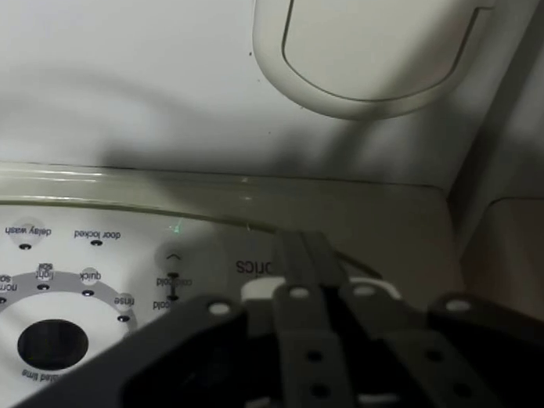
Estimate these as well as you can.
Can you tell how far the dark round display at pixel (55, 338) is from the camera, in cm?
28.9 centimetres, roughly.
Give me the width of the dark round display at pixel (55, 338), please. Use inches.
I'd say 1.4 inches.
